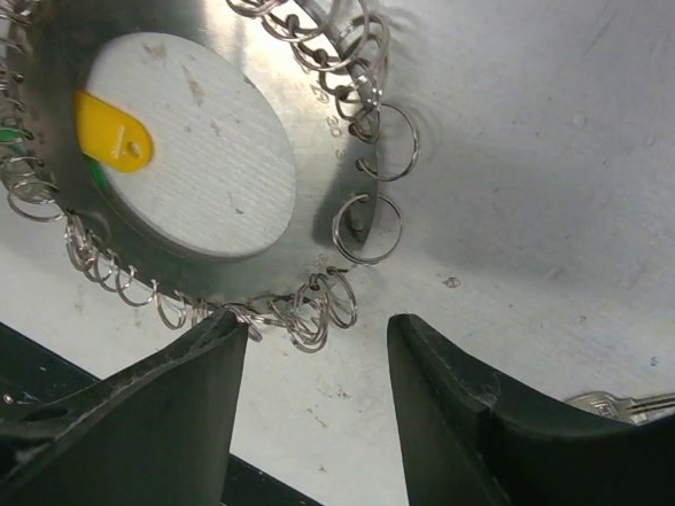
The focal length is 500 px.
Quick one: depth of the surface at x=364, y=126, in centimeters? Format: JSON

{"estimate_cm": 15.0}

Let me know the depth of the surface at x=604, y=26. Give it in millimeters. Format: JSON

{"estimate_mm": 118}

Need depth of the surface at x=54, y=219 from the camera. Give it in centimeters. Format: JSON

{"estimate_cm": 22.0}

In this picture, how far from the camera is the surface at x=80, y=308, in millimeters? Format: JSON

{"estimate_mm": 257}

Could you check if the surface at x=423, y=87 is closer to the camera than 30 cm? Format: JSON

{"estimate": true}

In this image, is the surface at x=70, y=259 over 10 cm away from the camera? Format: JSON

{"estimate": true}

